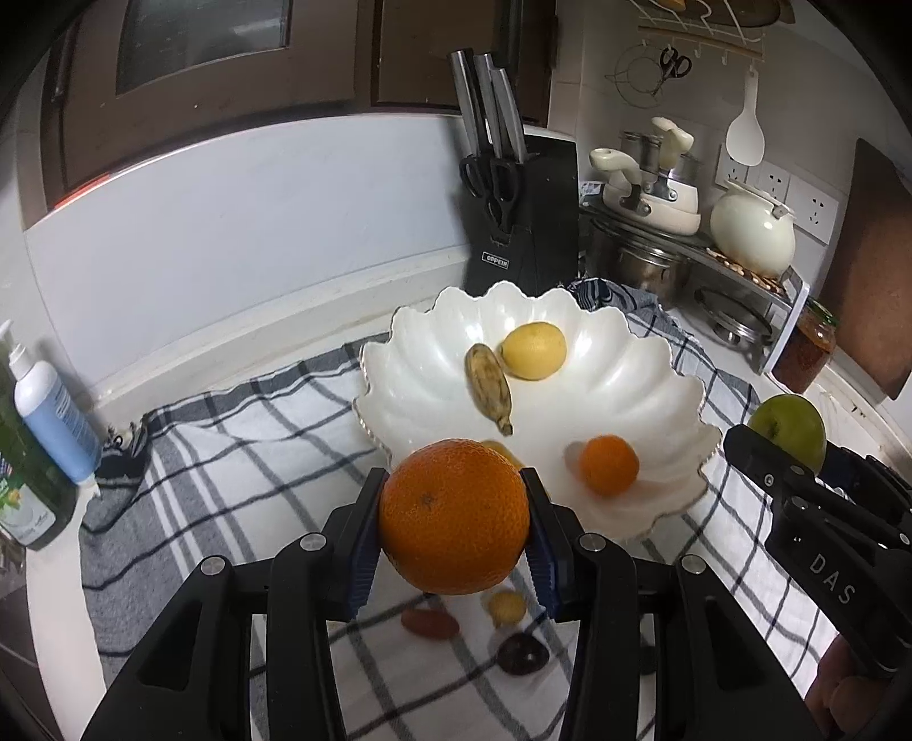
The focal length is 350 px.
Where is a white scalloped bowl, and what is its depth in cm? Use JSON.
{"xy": [644, 342], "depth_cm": 31.1}
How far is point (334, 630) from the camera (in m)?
0.17
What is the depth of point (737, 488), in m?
0.25
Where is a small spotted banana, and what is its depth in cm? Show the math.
Location: (489, 386)
Edge pixels: (471, 397), (507, 384)
Apparent size = √((507 − 471)² + (397 − 384)²) = 38 px
Actual size ≈ 3.3 cm
Depth = focal length × actual size / apparent size = 350 × 3.3 / 38 = 30.4 cm
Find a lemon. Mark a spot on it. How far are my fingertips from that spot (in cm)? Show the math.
Where the fingertips would meet: pixel (451, 478), depth ≈ 13.1 cm
Lemon: pixel (534, 349), depth ≈ 31.1 cm
Forward = object depth − fingertip depth = 31.1 − 13.1 = 18.0 cm
Right of the fingertips ≈ 7.5 cm
Down from the fingertips ≈ -6.9 cm
Straight-line distance = √(forward² + right² + down²) = √(18.0² + 7.5² + (-6.9)²) = 20.7 cm
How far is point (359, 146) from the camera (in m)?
0.30
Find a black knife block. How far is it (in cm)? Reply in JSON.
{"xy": [522, 223], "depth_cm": 36.9}
